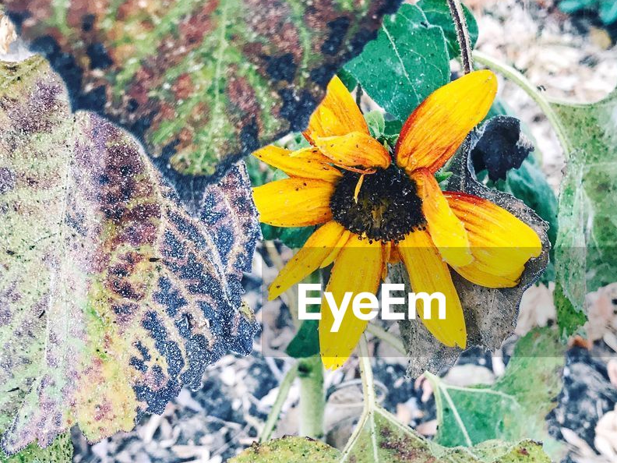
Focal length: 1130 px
**Depth order question: does the dried leaf at column 611, row 175 come after the sunflower at column 392, row 210 going away from the camera? Yes or no?**
Yes.

**Please tell me the depth of the spot at column 191, row 369 as seen from the camera. Report lengths in cm. A rough figure will do.**
34 cm.

**More than 15 cm between the camera and the spot at column 87, row 155? Yes or no?**
Yes.

**What's the camera's distance to the spot at column 83, row 341 in cm? A rough figure will do.**
32 cm.

**Distance of the spot at column 158, row 343 from the lens in cm? A rough figure will do.**
33 cm.

**Measure the straight-line distance from the dried leaf at column 611, row 175 to the sunflower at column 392, row 210. Report lengths in cm. A rough figure will do.**
12 cm.

**For the log: distance between the spot at column 87, row 155 and the spot at column 158, row 343 in cm? A rough figure will do.**
6 cm.

